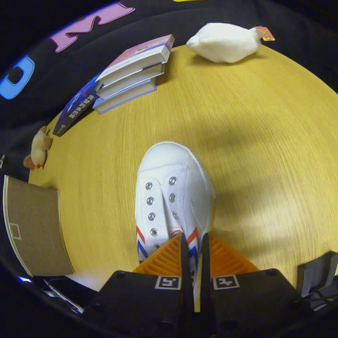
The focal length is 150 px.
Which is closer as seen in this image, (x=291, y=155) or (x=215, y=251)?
(x=215, y=251)

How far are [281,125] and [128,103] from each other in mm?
305

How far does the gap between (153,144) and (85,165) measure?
7.15 inches

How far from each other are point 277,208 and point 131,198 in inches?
7.75

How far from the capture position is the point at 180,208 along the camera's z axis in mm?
127

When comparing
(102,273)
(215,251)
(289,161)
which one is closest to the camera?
(215,251)

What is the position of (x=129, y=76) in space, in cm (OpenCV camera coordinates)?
(-9.3, -21.7, 25.9)

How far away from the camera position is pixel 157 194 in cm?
14.1

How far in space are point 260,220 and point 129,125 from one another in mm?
277

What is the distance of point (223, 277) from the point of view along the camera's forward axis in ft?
0.19

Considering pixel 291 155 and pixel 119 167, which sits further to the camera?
pixel 119 167

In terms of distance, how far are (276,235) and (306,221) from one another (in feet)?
0.14

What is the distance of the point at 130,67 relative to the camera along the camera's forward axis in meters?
0.24

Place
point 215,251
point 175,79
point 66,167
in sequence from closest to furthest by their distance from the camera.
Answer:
point 215,251
point 175,79
point 66,167

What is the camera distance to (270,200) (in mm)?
139

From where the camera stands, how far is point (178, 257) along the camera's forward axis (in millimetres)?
95

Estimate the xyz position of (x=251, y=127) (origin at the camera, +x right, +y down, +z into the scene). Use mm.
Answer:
(106, -65, 177)

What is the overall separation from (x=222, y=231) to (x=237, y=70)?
1.072 ft

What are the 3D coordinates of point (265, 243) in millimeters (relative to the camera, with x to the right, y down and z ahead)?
(102, 95, 125)

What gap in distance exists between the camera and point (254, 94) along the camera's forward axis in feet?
0.62

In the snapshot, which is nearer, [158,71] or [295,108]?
[295,108]

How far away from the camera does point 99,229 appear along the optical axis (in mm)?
240

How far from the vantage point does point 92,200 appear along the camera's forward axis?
0.27m
